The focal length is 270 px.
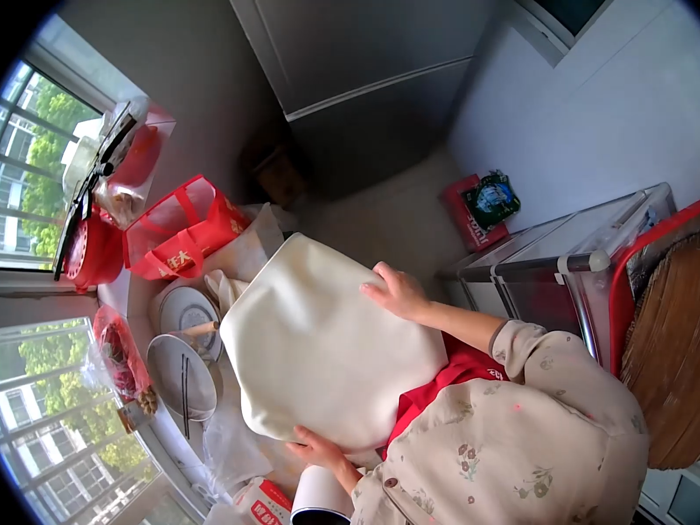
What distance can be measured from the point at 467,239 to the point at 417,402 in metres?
1.015

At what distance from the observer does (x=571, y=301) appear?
0.372 metres

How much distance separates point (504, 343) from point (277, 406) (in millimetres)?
403

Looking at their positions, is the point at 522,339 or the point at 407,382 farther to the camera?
the point at 407,382

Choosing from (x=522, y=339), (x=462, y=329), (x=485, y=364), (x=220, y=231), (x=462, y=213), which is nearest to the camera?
(x=522, y=339)

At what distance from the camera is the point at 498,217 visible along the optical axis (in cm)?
111.2

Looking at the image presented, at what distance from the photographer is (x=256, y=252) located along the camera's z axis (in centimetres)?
65.6

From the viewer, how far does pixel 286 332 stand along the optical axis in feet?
1.444

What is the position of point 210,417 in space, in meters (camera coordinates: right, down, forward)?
(-0.377, 0.396, 0.550)

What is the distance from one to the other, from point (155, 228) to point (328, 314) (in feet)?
1.842

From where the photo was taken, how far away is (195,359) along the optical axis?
1.948ft

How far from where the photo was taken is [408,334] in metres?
0.467

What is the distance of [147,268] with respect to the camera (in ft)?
1.760

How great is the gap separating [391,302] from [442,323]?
0.090 meters

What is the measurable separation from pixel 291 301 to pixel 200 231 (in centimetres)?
27.8

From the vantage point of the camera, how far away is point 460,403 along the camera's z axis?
0.264m

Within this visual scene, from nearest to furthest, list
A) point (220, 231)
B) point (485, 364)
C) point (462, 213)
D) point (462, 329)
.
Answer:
point (462, 329) → point (485, 364) → point (220, 231) → point (462, 213)

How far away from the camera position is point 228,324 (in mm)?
434

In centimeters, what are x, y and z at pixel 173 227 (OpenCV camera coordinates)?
(-50.6, -10.6, 64.7)

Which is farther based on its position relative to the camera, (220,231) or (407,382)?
(220,231)

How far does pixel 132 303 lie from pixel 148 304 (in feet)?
0.284

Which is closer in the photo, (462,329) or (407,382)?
(462,329)

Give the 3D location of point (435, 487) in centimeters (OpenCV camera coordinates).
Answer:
(6.9, 19.4, 16.3)
